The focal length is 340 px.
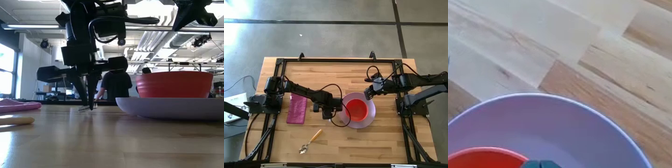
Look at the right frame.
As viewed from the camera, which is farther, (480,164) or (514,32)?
(514,32)

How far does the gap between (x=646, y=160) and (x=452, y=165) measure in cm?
16.6

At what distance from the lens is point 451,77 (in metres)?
0.391

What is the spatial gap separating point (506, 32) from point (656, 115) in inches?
7.40

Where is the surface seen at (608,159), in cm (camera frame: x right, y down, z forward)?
(4.4, 7.0, 31.9)

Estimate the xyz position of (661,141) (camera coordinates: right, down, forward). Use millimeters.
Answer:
(91, 54, 324)

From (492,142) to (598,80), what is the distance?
0.417 ft

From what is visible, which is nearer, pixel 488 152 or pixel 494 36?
pixel 488 152

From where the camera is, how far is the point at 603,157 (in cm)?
32.1

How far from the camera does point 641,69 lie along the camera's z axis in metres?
0.350

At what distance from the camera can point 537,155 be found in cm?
33.9

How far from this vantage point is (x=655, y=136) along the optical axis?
32.6 centimetres

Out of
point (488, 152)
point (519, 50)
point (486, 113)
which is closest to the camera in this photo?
point (488, 152)

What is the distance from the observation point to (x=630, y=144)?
30.7cm

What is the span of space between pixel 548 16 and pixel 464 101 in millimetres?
134

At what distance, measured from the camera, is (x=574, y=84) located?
14.11 inches

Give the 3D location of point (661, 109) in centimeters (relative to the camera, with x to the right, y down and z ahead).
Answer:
(9.3, 2.5, 33.3)

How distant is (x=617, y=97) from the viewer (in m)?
0.345

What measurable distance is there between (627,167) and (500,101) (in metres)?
0.136

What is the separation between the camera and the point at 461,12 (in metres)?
0.419

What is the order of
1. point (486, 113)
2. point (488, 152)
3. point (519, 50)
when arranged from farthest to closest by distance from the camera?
point (519, 50) > point (486, 113) > point (488, 152)

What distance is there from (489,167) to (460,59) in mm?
161

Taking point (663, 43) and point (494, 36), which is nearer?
point (663, 43)
